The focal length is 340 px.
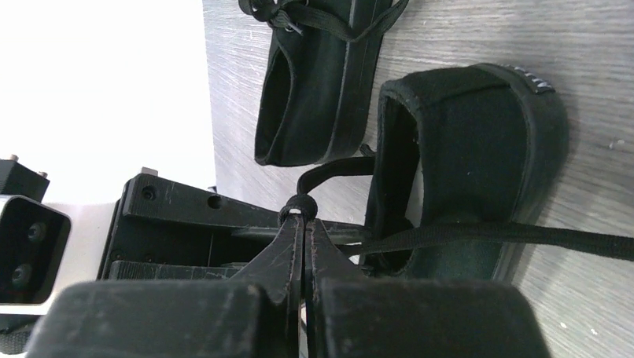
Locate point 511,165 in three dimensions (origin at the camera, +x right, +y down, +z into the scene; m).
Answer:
(0.075, -0.005, 0.131)

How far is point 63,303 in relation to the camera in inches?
1.27

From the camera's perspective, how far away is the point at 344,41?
214mm

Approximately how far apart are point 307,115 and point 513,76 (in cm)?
13.5

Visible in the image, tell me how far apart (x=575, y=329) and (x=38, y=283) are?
0.243 meters

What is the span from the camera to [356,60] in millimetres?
222

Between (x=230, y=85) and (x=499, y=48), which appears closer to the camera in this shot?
(x=499, y=48)

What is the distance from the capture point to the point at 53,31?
1.829 feet

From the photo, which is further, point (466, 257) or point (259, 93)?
point (259, 93)

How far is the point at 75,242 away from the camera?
0.164 m

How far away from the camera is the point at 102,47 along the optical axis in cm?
59.8

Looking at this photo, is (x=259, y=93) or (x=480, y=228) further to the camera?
(x=259, y=93)

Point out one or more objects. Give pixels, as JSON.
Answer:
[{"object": "lace", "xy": [481, 234]}]

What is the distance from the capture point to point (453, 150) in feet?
0.413

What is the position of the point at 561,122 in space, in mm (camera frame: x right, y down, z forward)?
(98, -23, 137)

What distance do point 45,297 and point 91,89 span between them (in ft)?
1.930

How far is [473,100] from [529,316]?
0.106 meters

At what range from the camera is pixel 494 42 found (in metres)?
0.163
